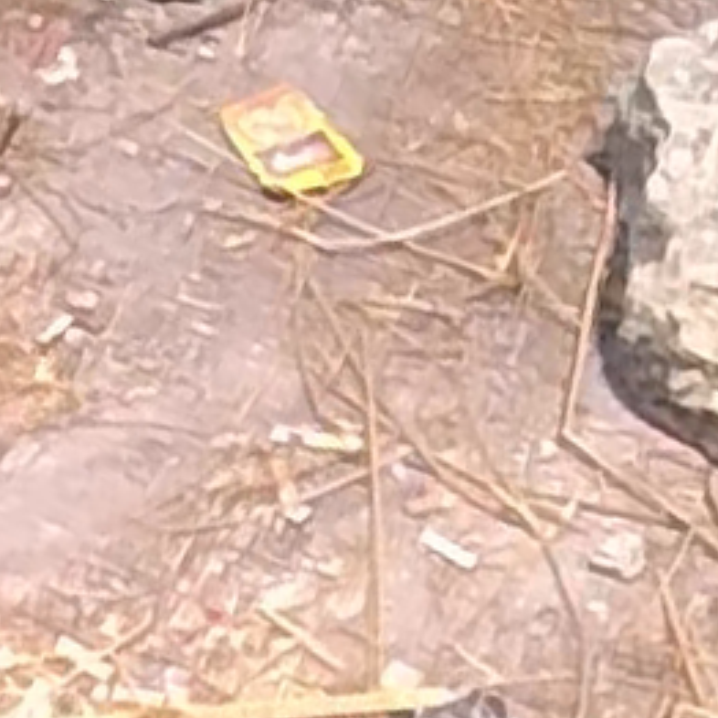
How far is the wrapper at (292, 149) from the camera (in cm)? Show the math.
Edges: (249, 95), (329, 193)
Real size ≈ 8.6 cm
Apparent size = √((329 - 249)² + (193 - 95)²) = 127 px
Focal length ≈ 1700 px
Distance from the camera = focal length × real size / apparent size = 1700 × 8.6 / 127 = 115.1 cm
